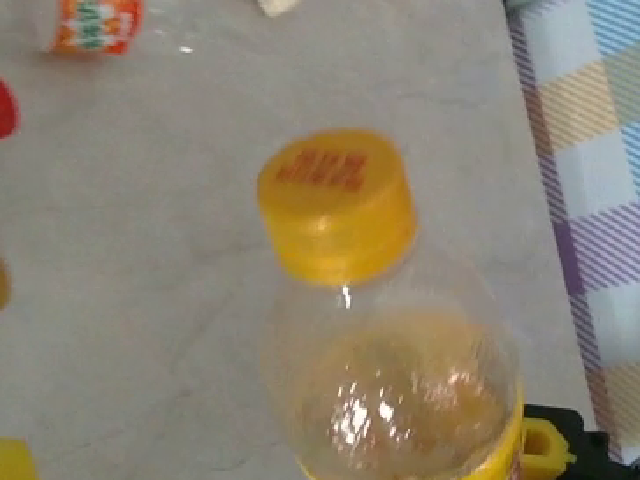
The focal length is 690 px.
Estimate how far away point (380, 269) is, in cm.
14.7
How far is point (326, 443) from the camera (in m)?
0.166
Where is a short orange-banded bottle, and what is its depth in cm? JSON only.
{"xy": [389, 359], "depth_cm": 15.8}
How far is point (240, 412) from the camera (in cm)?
40.8
